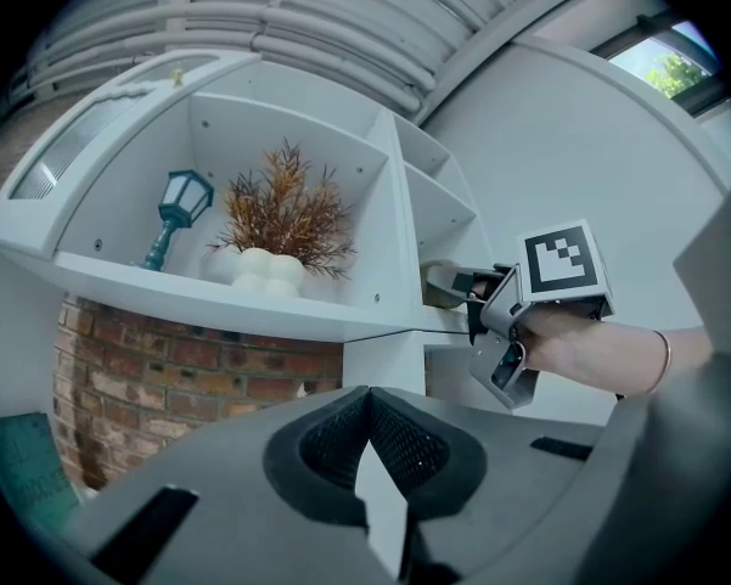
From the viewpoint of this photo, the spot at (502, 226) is 55.1cm away.
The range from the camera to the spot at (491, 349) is 14.9cm.
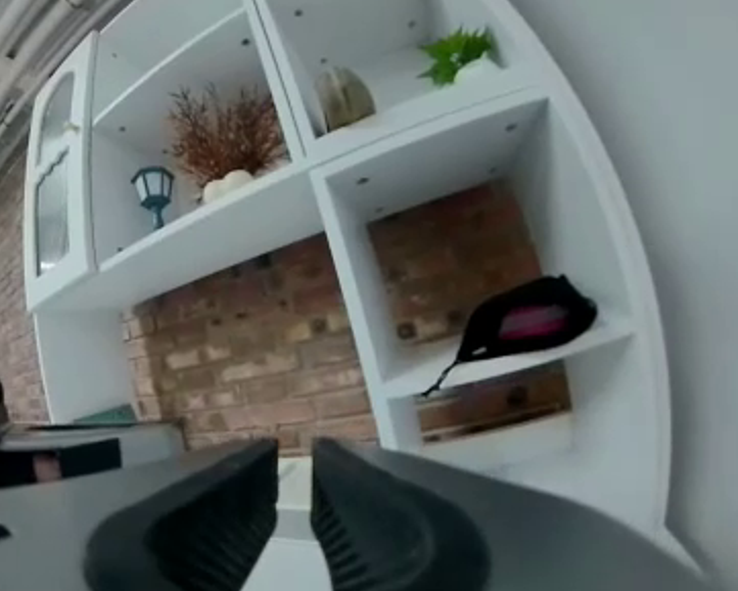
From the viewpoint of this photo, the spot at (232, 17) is 34.7cm away.
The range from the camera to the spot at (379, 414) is 30.9cm.
